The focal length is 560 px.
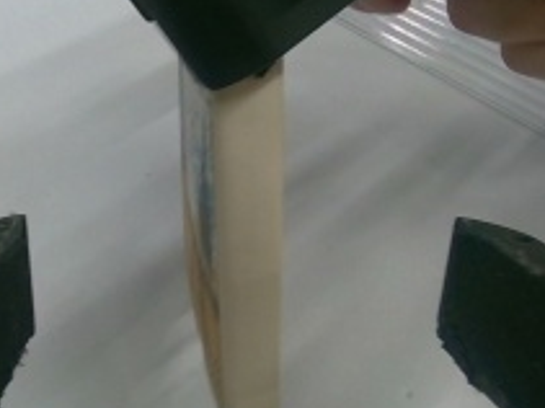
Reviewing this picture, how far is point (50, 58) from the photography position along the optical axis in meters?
0.264

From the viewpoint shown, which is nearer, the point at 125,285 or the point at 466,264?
the point at 466,264

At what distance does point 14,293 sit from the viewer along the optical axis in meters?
0.085

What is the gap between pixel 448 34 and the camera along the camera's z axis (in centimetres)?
30.7

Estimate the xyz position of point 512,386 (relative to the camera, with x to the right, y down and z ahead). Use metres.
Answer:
(0.034, 0.026, 0.086)

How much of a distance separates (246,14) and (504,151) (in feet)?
0.691

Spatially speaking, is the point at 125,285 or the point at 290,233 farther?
the point at 290,233

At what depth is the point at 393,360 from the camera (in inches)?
7.56

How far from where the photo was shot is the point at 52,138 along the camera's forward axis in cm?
23.3

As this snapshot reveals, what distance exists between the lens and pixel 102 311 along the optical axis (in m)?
0.188

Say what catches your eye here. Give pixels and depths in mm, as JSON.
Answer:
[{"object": "case", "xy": [241, 264], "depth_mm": 99}]

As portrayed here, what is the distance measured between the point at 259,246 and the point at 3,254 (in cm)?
4.3

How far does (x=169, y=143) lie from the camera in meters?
0.239

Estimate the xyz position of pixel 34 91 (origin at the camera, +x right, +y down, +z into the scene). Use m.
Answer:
(-0.111, -0.053, 0.249)

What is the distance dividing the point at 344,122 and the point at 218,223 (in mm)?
172

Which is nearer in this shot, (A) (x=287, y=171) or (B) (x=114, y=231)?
(B) (x=114, y=231)

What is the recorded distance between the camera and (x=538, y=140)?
26.5 centimetres

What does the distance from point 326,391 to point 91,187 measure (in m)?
0.118
